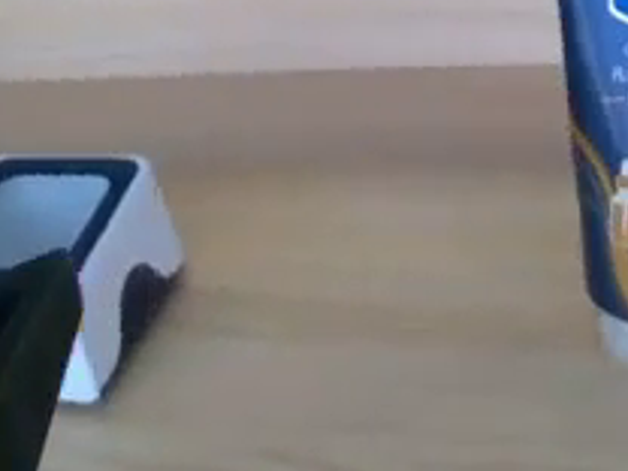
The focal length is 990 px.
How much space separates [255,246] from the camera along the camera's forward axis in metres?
0.54

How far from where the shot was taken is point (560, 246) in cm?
49.4

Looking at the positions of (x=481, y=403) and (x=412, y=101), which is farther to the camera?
(x=412, y=101)

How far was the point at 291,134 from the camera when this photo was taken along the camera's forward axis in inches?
24.86

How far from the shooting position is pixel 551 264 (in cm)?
48.4

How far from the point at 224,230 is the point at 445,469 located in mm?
217

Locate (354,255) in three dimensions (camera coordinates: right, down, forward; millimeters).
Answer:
(21, 12, 515)

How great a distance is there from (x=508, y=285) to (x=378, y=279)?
65 millimetres

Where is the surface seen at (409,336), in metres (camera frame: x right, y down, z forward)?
(0.044, 0.048, 0.456)

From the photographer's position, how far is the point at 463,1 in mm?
637

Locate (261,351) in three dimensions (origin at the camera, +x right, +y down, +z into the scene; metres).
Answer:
(-0.024, 0.055, 0.464)

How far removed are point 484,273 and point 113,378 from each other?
184mm

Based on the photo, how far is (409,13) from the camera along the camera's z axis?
653mm

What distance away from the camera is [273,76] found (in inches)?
27.45

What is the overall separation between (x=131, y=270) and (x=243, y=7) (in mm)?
274

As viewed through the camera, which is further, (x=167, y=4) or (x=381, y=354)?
(x=167, y=4)

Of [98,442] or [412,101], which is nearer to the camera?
[98,442]

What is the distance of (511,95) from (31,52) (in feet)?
1.15

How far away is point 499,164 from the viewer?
1.849 ft

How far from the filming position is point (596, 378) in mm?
414

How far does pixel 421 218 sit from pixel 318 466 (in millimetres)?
178
